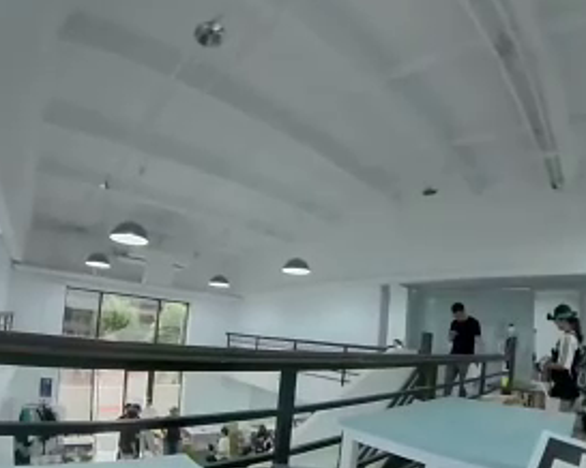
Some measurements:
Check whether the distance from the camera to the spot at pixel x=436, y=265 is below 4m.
No.
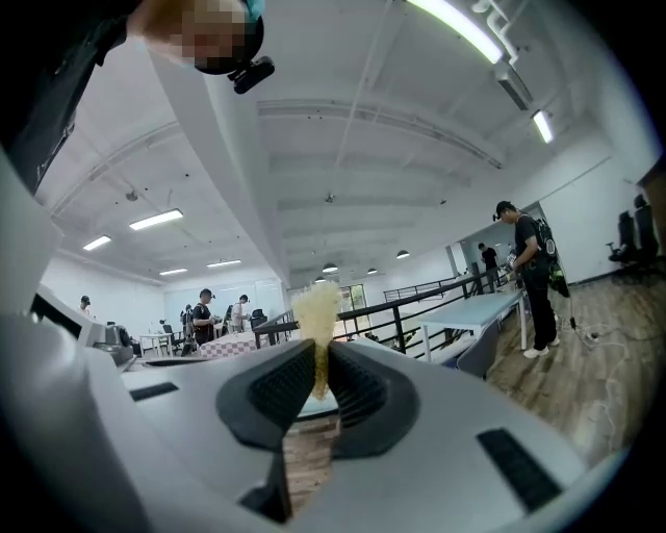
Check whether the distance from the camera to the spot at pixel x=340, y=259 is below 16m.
Yes.
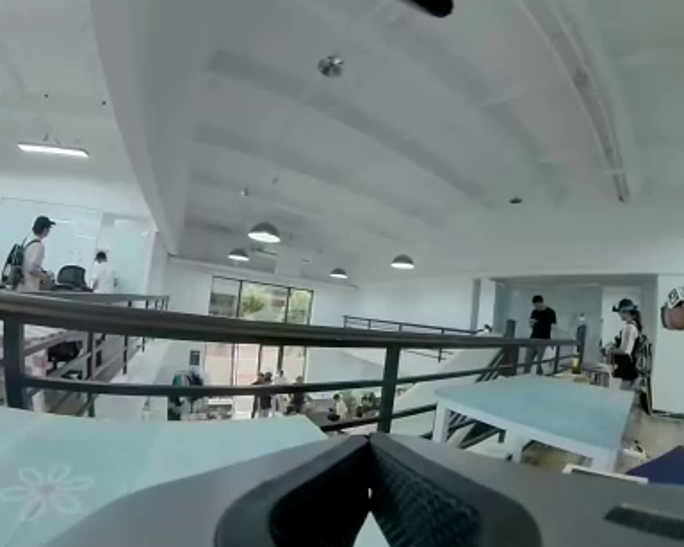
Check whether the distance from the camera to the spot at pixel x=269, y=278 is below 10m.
Yes.
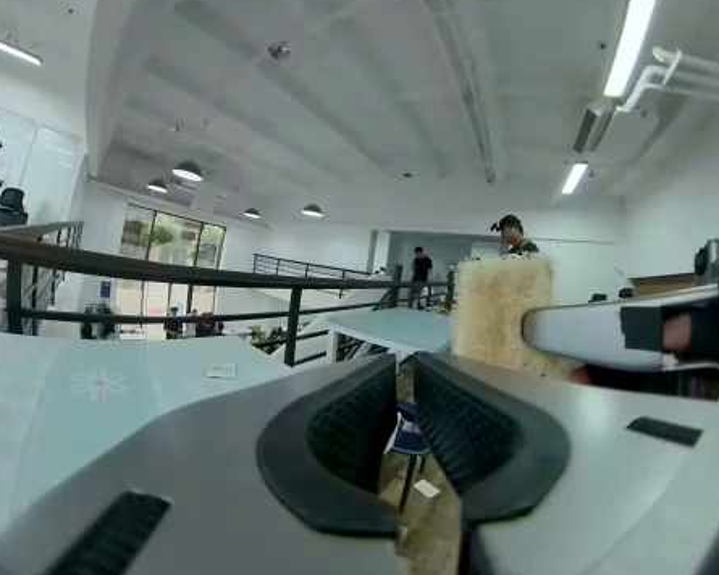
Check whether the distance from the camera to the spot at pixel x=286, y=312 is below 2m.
Yes.
